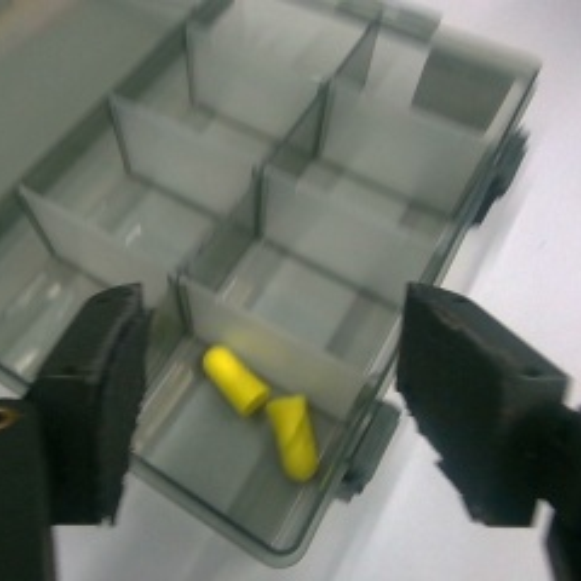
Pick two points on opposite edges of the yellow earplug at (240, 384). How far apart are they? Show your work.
True size ≈ 2.4 cm
Opposite edges: (212, 350), (258, 406)
Size in the image = √((258 - 212)² + (406 - 350)²) = 72 px
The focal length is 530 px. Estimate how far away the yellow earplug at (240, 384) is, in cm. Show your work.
Distance = focal length × true size / size in the image = 530 × 2.4 / 72 = 17.7 cm
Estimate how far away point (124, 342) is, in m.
0.083
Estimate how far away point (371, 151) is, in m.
0.206
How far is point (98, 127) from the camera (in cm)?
19.0
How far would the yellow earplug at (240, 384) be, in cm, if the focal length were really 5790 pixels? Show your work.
Distance = focal length × true size / size in the image = 5790 × 2.4 / 72 = 193.0 cm
